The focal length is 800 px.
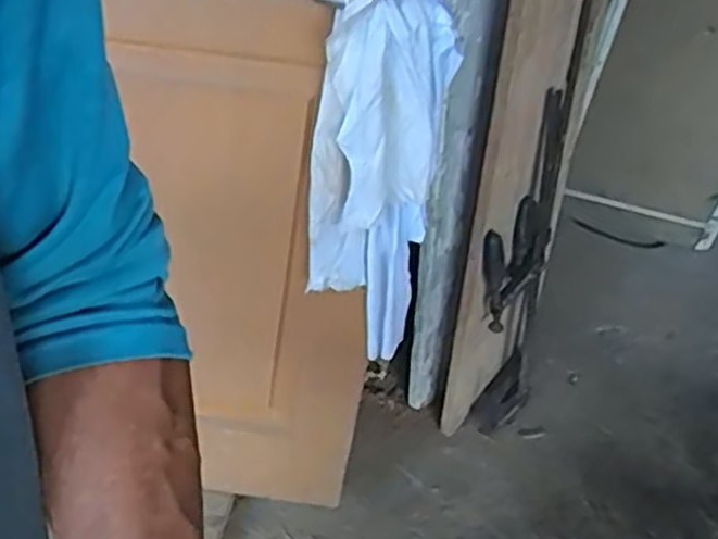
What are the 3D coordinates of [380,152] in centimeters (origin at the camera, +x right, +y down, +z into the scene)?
(2.3, -14.5, 104.3)

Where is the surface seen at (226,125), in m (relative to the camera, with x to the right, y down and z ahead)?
(-0.190, -0.199, 1.130)

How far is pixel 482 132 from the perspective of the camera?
1.39 meters

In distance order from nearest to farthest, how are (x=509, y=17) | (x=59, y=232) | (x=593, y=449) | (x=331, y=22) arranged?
(x=59, y=232) → (x=331, y=22) → (x=509, y=17) → (x=593, y=449)

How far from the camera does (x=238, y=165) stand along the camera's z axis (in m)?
1.15

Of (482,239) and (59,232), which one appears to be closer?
(59,232)

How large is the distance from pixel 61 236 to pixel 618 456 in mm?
1558

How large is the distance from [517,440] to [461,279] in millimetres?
465

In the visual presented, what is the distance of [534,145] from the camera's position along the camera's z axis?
4.776 feet

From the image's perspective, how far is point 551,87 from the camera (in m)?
1.41

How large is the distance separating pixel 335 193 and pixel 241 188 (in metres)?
0.16

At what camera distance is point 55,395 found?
12.86 inches

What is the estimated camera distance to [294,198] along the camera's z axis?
44.81 inches

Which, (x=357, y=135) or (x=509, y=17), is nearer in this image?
(x=357, y=135)

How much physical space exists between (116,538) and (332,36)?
2.567 ft

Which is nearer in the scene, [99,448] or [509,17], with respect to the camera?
[99,448]

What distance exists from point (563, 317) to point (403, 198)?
39.26 inches

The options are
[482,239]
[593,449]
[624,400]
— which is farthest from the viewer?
[624,400]

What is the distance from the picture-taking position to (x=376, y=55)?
38.70 inches

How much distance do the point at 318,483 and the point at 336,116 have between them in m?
0.65

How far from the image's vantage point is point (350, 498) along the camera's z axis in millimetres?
1505

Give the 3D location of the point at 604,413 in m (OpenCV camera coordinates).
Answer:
(0.555, 0.337, 1.902)

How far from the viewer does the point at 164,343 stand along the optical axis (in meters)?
0.36
